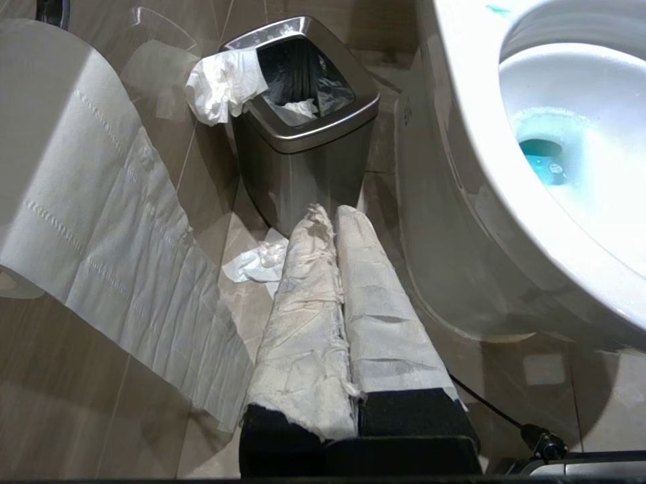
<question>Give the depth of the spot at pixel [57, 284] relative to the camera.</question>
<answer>16.9 centimeters</answer>
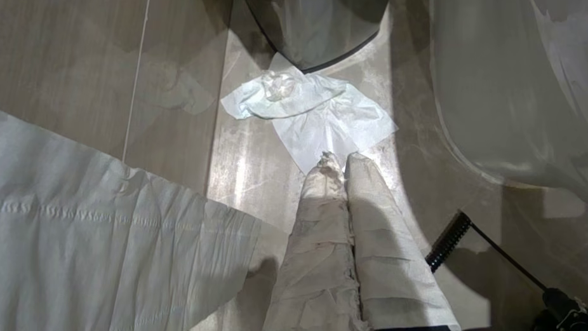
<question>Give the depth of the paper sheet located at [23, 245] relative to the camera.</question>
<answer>12.7 centimeters</answer>
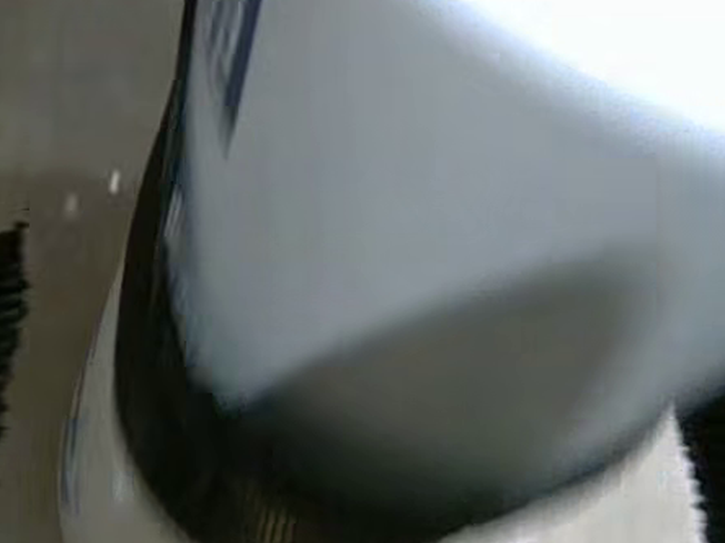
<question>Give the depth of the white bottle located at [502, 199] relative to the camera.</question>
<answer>6.3 centimeters</answer>
